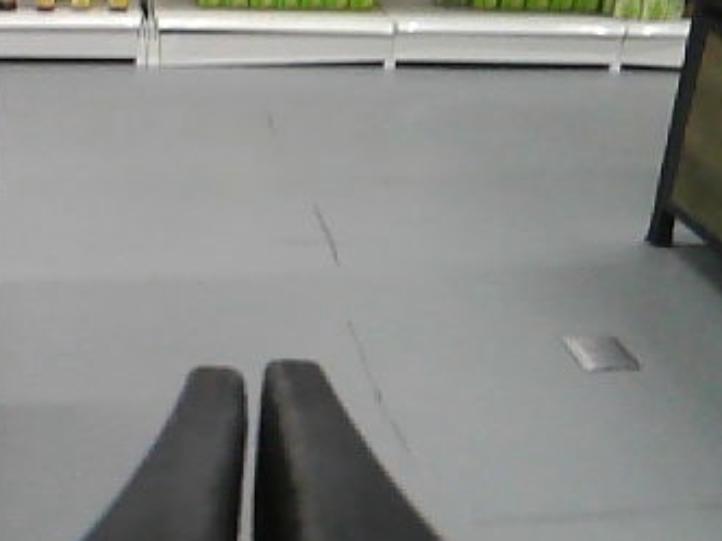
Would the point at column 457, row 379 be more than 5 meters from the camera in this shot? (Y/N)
N
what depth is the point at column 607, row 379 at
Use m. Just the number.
2.12
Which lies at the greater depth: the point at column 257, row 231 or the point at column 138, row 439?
point at column 257, row 231
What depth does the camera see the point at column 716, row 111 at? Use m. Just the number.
2.43
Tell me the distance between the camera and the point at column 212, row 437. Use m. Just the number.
0.10
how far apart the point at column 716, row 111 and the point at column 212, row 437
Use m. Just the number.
2.49
